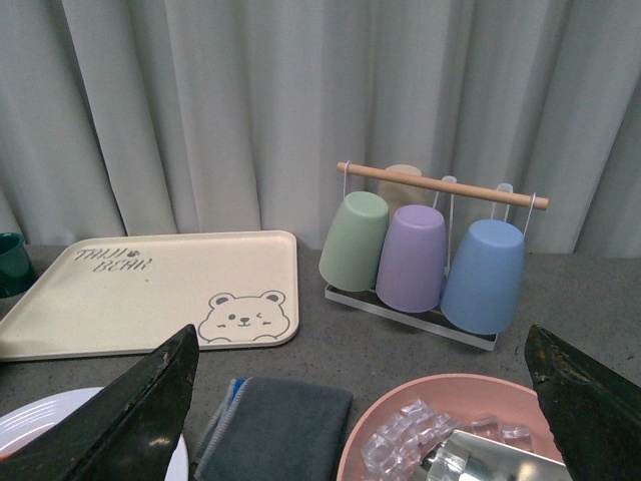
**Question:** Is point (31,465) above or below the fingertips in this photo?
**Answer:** Below

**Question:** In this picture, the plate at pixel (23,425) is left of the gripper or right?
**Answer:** Left

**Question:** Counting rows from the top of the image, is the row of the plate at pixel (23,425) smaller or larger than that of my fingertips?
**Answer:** Larger

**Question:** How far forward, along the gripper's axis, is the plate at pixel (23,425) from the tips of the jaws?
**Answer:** 15.7 centimetres

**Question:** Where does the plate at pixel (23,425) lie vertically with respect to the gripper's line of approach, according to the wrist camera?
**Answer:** Down 25.8 centimetres

